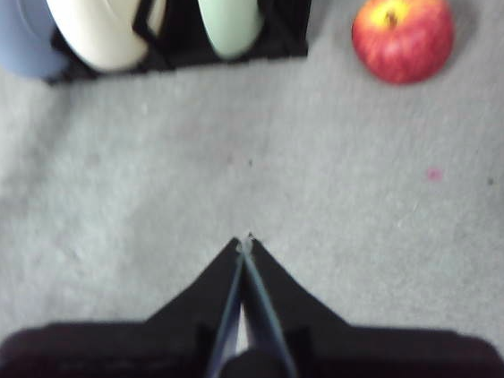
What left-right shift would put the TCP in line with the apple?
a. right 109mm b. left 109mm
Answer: a
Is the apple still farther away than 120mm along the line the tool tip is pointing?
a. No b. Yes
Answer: b
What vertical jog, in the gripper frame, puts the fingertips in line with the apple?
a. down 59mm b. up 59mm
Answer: b
